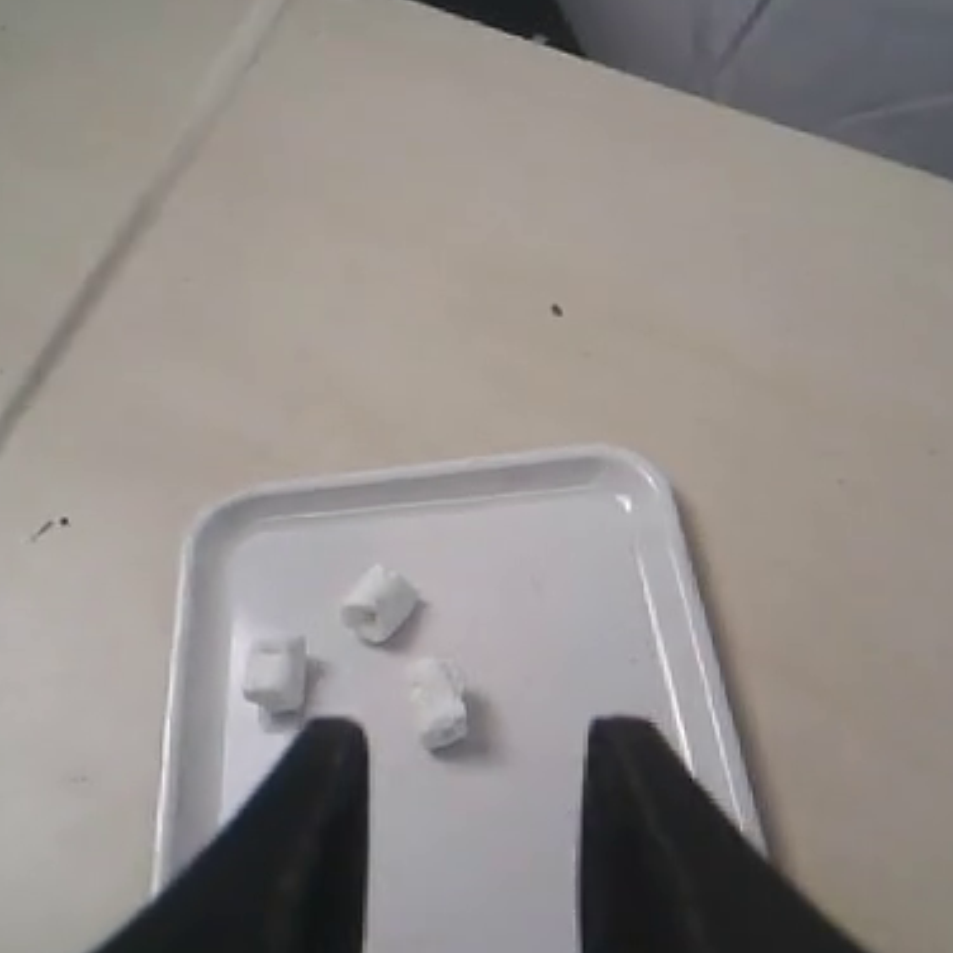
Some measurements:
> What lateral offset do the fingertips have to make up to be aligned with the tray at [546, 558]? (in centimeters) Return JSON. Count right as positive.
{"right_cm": 2.9}
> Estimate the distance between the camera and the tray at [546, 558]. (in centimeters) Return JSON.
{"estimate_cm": 48.2}
